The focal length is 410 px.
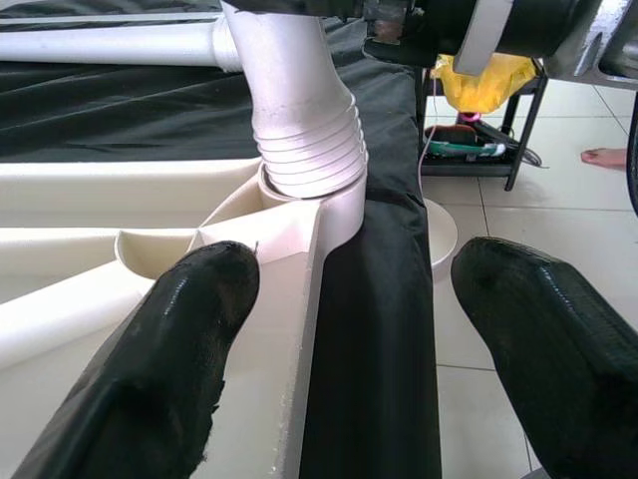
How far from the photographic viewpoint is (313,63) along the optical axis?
0.198m

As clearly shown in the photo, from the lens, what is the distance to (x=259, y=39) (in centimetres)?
18.7

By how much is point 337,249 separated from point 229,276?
0.156 metres

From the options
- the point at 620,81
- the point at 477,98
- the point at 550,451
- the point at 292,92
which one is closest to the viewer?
the point at 550,451

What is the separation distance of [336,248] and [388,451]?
0.113m

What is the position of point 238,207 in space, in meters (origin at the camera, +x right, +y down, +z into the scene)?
(-0.048, -0.017, 0.230)

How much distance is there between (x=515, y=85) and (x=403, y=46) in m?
0.905

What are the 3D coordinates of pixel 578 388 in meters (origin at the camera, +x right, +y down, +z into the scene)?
(0.039, 0.023, 0.061)

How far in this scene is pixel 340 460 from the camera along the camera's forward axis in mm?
156

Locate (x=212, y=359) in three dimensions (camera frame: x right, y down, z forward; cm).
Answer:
(-1.9, 2.1, 7.0)

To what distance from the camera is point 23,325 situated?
0.180 metres

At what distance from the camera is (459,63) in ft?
0.515

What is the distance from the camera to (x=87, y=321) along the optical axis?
0.181m

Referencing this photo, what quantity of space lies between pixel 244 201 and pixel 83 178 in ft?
0.365

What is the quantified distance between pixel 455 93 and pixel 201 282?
0.996 m

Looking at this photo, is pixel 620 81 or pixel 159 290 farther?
pixel 620 81

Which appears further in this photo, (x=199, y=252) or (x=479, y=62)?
(x=479, y=62)

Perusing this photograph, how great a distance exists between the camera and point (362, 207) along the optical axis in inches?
9.53

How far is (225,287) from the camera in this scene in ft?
0.267

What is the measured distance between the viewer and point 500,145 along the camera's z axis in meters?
1.165

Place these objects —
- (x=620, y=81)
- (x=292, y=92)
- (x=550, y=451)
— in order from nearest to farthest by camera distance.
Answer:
(x=550, y=451) → (x=620, y=81) → (x=292, y=92)

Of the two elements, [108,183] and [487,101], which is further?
[487,101]

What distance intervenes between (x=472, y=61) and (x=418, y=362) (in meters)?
0.129
